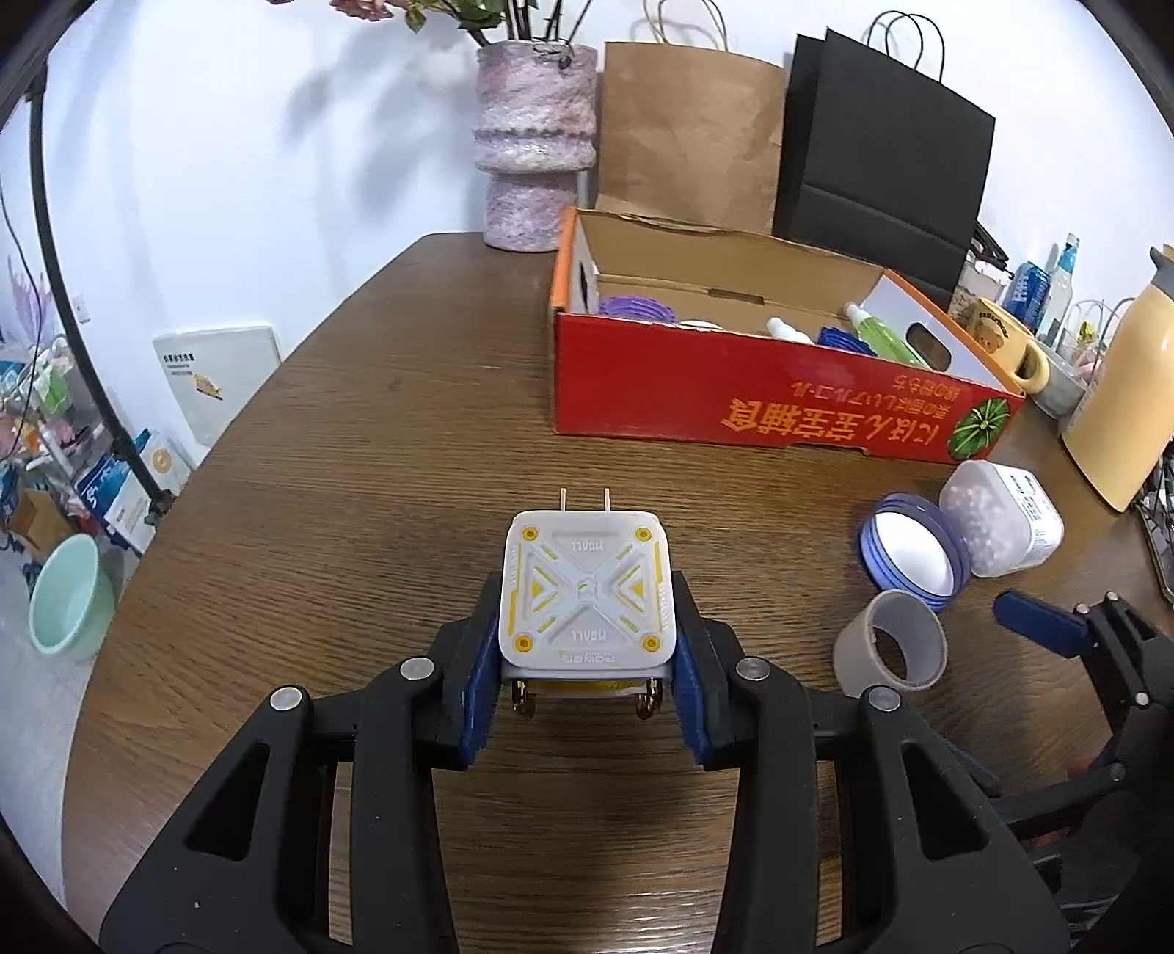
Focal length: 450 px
Plotting raw top-origin pixel (x, y) centers on a standard y-up chart, which point sits nearer the chart's bottom, the white plug adapter or the pink mottled vase? The pink mottled vase.
Would shifting the green bottle at pixel x=881, y=335 to the left, in the camera's view, reduce its clearance from the pink mottled vase? Yes.
With view-space z negative in front of the camera, would the pink mottled vase or the white plug adapter have a z of greater magnitude? Answer the pink mottled vase or the white plug adapter. The pink mottled vase.
To move the green bottle at pixel x=881, y=335 closer to the middle of the picture, which way would it have to go, right or left? Left.
With fake shallow focus locked on the nearest part of the scene, which of the white plug adapter or the pink mottled vase would look softer? The pink mottled vase.
